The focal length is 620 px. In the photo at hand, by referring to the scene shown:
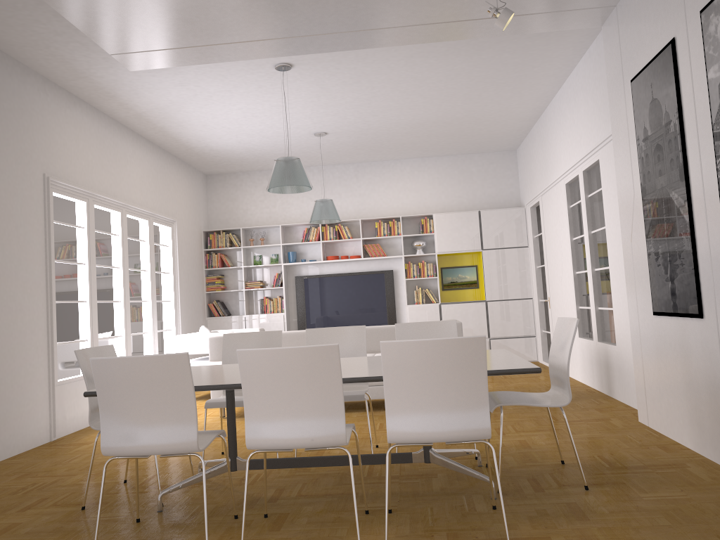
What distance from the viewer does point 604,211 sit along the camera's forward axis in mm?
6114

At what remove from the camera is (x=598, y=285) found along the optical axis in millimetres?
6635

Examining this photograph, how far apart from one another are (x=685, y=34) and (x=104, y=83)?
5.28m

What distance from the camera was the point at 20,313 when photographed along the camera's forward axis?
5.48 meters

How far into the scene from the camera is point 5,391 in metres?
5.20

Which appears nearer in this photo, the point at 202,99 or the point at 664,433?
the point at 664,433

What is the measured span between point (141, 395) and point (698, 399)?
3.36 meters

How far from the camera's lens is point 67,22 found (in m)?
5.02

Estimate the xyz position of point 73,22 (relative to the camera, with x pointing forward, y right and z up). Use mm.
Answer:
(4654, -2139, 1753)

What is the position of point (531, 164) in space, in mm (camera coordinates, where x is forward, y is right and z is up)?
(9420, 2587, 1391)

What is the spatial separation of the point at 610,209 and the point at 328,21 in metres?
3.15

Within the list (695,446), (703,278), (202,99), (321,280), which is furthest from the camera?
(321,280)

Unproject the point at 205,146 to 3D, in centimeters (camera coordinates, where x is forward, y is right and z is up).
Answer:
(905, -224, 160)

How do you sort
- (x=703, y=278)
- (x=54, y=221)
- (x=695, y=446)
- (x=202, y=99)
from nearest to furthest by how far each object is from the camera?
(x=703, y=278)
(x=695, y=446)
(x=54, y=221)
(x=202, y=99)

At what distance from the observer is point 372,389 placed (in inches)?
248

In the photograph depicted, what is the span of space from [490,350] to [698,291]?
134cm

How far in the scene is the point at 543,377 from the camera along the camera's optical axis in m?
7.98

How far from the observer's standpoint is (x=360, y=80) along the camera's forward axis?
6.75m

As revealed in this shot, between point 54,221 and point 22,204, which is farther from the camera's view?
point 54,221

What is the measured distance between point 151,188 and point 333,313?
3602mm

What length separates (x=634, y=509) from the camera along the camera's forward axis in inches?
122

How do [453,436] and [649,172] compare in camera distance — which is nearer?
[453,436]

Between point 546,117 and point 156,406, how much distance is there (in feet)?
22.3
